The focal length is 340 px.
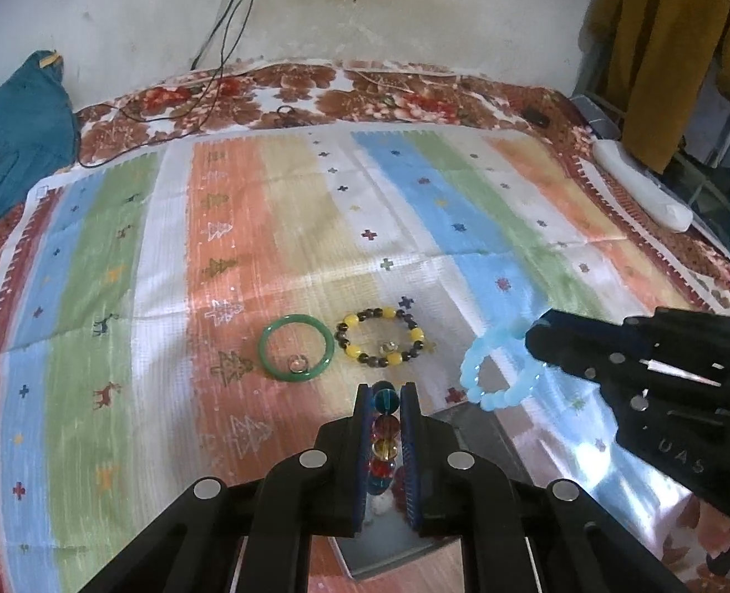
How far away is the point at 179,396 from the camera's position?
26.4cm

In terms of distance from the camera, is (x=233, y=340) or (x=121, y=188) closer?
(x=233, y=340)

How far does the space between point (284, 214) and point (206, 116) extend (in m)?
0.419

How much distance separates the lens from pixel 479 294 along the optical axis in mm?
390

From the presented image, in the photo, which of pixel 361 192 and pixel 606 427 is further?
pixel 361 192

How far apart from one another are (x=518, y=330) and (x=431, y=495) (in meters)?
0.117

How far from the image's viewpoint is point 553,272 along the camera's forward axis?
0.446 metres

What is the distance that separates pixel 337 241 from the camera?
41.6 centimetres

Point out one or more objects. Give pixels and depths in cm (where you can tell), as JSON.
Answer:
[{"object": "pale blue bead bracelet", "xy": [496, 368]}, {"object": "striped blanket", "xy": [247, 235], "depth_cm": 41.0}]

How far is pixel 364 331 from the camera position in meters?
0.341

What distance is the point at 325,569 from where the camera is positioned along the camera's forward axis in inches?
7.48

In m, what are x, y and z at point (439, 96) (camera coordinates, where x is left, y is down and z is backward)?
(-0.194, -0.551, -0.805)

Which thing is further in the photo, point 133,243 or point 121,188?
point 121,188

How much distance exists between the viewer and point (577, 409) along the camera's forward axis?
30.0 centimetres

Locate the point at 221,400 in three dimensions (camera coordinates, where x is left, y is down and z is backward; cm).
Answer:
(12.7, 8.9, -27.0)

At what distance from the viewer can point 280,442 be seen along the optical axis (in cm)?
25.7

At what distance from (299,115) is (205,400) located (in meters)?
0.636

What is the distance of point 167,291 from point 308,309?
0.539ft
